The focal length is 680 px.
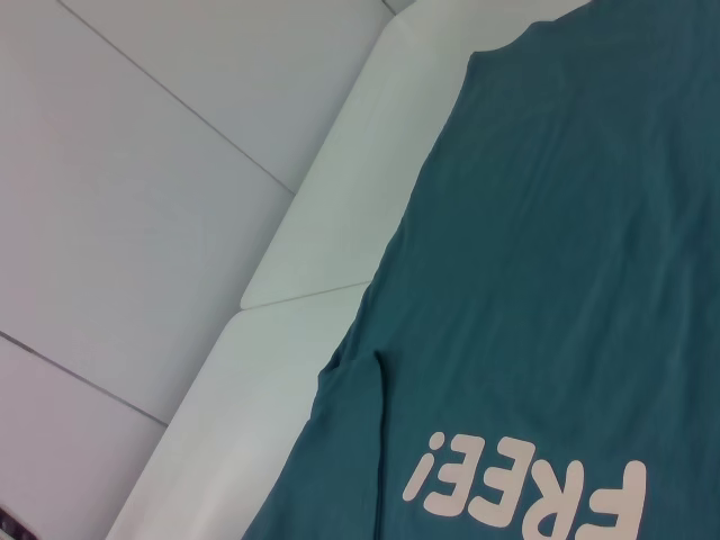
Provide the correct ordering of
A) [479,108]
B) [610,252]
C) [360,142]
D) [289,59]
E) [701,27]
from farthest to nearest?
[289,59], [360,142], [479,108], [701,27], [610,252]

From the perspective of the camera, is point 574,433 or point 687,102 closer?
point 574,433

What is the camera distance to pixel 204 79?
0.993 metres

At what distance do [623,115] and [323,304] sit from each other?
0.353 metres

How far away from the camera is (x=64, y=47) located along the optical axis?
2.859 feet

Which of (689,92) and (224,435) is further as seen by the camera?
(224,435)

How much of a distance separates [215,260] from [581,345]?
670 millimetres

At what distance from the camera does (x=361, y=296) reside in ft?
2.218

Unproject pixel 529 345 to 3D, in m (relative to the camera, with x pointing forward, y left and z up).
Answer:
(0.453, -0.108, -0.048)

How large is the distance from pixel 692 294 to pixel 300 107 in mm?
821

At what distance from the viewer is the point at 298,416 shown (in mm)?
631

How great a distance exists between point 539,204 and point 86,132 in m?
0.618

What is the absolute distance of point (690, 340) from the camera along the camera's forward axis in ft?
1.190

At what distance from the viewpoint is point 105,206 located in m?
0.893

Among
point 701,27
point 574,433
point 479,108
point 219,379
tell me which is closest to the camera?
point 574,433

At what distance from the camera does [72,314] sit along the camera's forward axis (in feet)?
2.818

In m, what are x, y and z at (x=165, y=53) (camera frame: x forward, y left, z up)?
(0.958, 0.279, 0.306)

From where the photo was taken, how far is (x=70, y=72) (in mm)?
874

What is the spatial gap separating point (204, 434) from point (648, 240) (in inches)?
21.01

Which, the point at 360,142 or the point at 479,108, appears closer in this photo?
the point at 479,108

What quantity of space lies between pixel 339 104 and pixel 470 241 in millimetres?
634

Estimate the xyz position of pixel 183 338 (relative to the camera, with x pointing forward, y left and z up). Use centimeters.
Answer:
(94.8, 25.2, -9.0)

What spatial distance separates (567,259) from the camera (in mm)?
474
